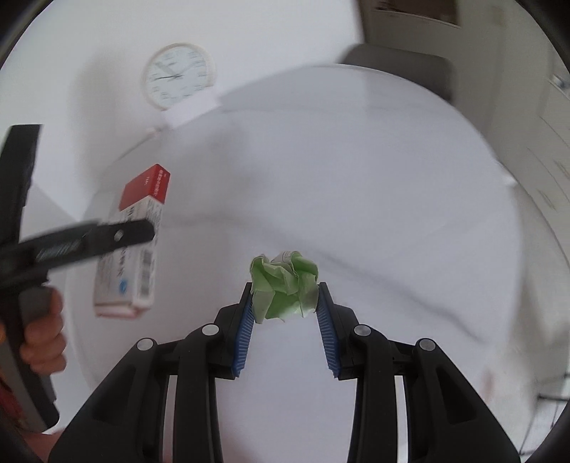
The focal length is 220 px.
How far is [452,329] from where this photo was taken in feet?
0.620

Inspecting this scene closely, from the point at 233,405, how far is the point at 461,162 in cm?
54.4

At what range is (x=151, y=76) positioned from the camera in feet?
1.623

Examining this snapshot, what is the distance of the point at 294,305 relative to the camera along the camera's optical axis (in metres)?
0.108

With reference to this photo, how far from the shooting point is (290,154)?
40.5cm

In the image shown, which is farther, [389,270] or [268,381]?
[389,270]

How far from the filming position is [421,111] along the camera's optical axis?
1.319ft

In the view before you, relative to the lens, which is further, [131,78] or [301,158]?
[131,78]

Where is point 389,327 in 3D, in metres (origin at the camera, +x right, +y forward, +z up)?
(0.122, 0.217, -0.107)

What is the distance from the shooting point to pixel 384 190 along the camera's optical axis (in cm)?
31.3

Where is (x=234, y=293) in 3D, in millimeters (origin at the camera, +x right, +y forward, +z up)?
(-68, 287, -80)

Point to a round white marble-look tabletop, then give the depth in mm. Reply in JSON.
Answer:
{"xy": [374, 185], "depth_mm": 322}

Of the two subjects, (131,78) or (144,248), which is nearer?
(144,248)

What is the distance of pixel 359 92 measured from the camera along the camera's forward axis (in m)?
0.496

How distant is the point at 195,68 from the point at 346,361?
82.6cm

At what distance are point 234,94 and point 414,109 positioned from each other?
0.617 metres

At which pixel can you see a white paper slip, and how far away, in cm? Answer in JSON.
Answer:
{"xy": [194, 109], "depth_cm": 61.5}

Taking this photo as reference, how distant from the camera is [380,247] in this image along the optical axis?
27.0cm

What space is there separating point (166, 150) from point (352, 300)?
0.649 m
